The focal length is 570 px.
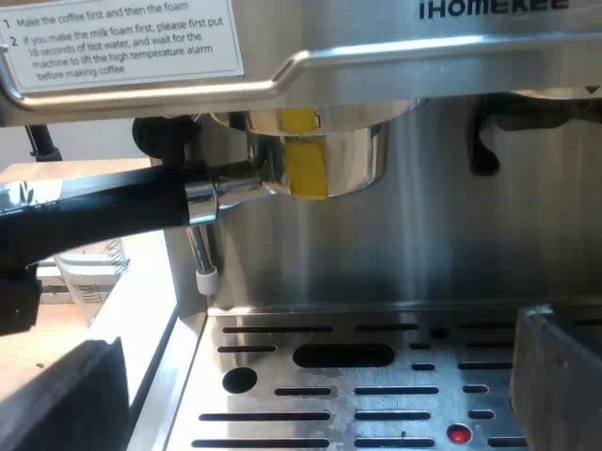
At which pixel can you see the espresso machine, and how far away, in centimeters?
(451, 217), 31.9 centimeters

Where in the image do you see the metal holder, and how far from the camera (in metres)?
(329, 155), 0.223 metres

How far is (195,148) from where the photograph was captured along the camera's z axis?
306mm

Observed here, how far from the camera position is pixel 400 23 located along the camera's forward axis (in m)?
0.160

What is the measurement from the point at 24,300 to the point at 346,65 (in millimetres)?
139

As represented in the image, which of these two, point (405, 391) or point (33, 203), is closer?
point (33, 203)

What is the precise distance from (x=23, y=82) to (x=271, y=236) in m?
0.176

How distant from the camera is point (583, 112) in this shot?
0.894 feet

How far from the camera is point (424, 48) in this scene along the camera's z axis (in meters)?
0.162

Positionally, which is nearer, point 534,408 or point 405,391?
point 534,408

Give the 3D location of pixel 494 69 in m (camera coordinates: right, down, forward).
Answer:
(0.053, -0.048, 0.165)

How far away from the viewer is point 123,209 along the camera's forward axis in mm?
224

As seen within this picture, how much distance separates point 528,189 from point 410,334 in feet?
0.335

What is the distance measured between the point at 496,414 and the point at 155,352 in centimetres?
19.3

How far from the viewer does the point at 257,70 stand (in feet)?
0.555

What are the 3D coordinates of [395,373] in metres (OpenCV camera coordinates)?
(0.045, 0.073, 0.304)

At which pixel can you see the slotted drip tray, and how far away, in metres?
(272,342), 0.332 metres

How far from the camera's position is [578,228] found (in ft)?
1.036

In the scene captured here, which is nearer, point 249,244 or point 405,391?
point 405,391

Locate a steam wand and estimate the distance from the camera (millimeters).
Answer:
[200, 249], 330 millimeters

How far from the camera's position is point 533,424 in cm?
10.0
